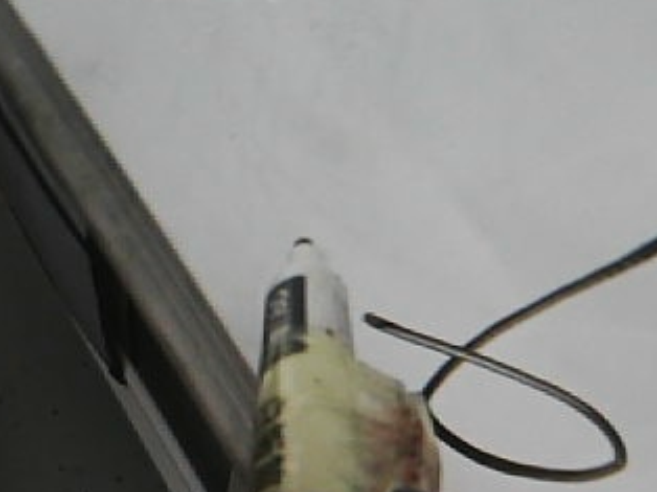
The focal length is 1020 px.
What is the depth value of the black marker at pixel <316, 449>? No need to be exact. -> 11 cm.
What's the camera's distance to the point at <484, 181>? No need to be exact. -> Roughly 27 cm.
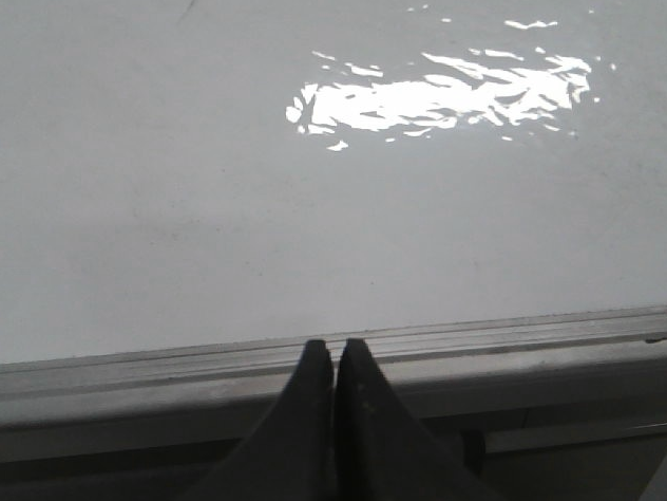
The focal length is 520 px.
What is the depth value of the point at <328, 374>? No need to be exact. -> 10 cm.
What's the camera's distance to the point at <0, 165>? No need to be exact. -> Roughly 18 cm.
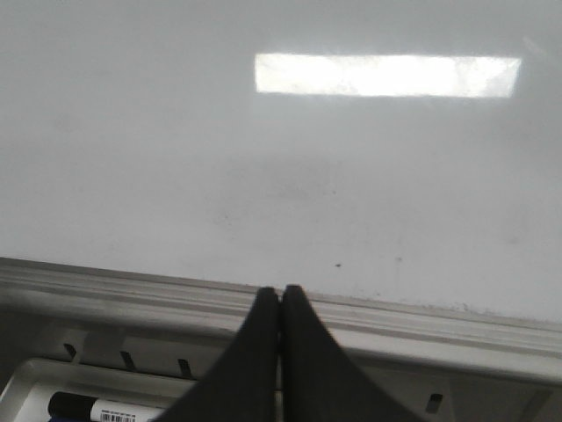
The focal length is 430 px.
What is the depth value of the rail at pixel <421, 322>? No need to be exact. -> 20 cm.
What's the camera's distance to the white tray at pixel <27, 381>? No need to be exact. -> Roughly 28 cm.
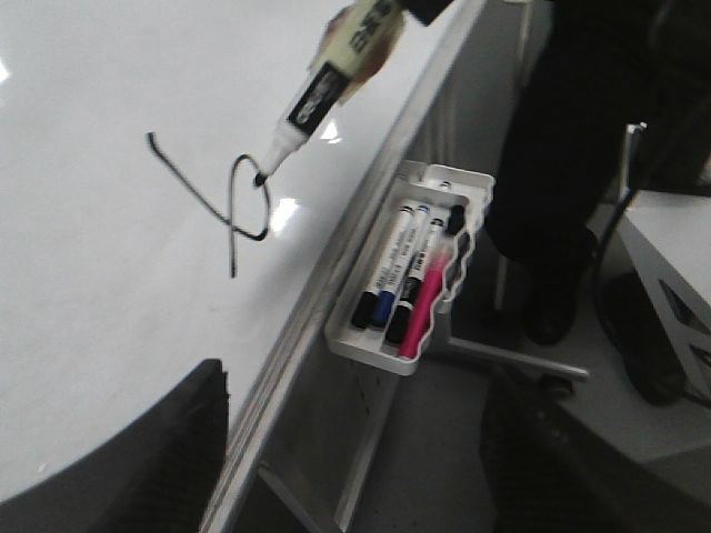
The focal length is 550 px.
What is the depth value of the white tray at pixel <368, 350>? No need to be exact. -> 45 cm.
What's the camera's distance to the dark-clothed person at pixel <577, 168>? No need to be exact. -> Roughly 84 cm.
